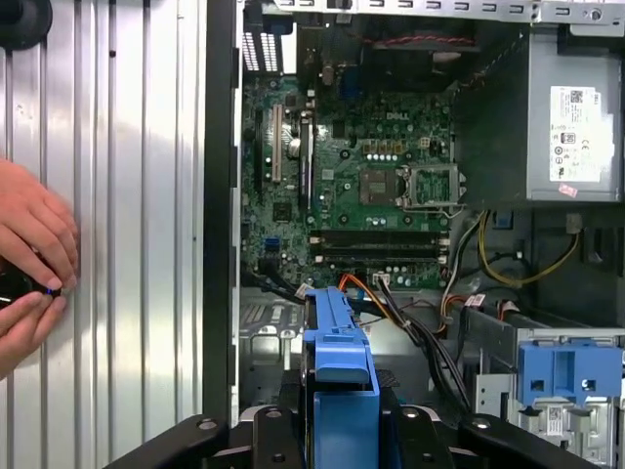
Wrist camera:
Question: how about the spot at column 323, row 171, is it farther than 60 cm from the camera
a. Yes
b. No
Answer: b. No

Question: I need to know which is nearer the camera, the spot at column 287, row 19 or the spot at column 95, row 317.
a. the spot at column 95, row 317
b. the spot at column 287, row 19
Answer: b. the spot at column 287, row 19

Question: Could you estimate how far the spot at column 582, row 156 is from the camera?
a. 31.6 cm
b. 58.2 cm
c. 9.3 cm
d. 17.1 cm
Answer: a. 31.6 cm

